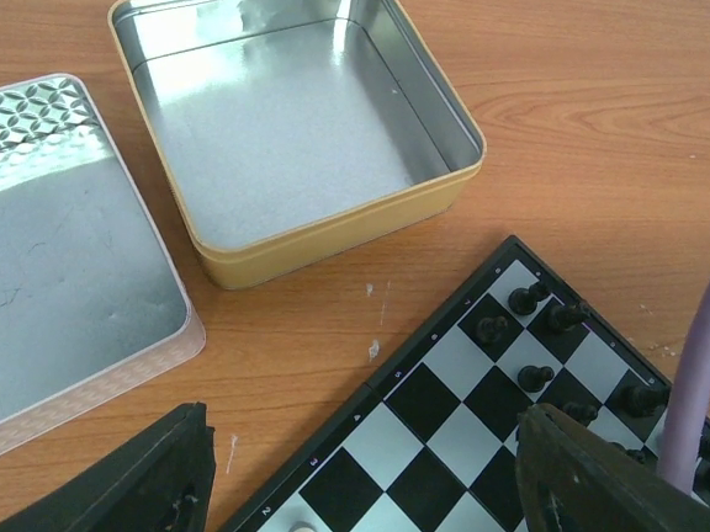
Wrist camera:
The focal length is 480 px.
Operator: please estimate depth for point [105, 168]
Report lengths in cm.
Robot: Depth: 30.2 centimetres.
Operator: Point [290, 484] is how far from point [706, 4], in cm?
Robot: 59.2 centimetres
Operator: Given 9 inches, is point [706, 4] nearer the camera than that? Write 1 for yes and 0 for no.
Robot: 0
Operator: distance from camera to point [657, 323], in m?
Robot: Roughly 0.332 metres from the viewpoint.
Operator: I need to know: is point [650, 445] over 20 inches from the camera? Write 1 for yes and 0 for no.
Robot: 0
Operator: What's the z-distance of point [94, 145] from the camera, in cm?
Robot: About 30.6 centimetres.
